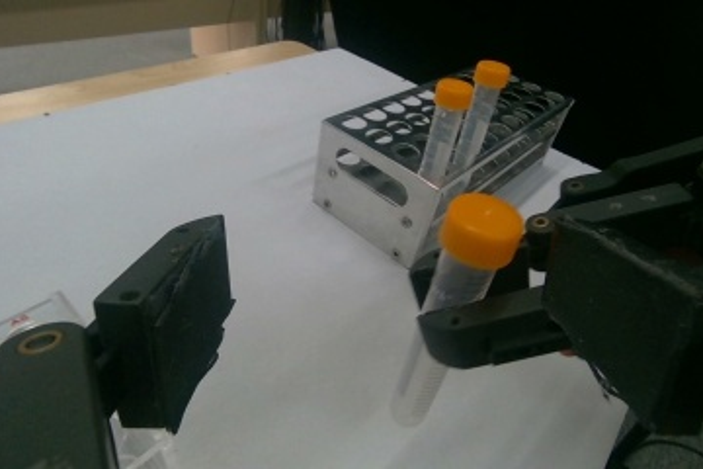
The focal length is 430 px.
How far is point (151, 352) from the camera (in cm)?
6.8
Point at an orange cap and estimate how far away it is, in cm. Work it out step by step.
Location: (479, 235)
Edges: (446, 218), (518, 244)
Apparent span = √((518 − 446)² + (244 − 218)²) = 77 px
True span ≈ 2.0 cm
Distance from the camera = focal length × true span ÷ apparent span = 430 × 2.0 ÷ 77 = 11.2 cm
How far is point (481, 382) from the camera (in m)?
0.25
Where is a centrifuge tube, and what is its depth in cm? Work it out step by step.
Location: (454, 92)
Edges: (434, 183), (456, 78)
Apparent span = √((456 − 434)² + (183 − 78)²) = 107 px
True span ≈ 6.4 cm
Distance from the camera = focal length × true span ÷ apparent span = 430 × 6.4 ÷ 107 = 25.7 cm
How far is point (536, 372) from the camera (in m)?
0.26
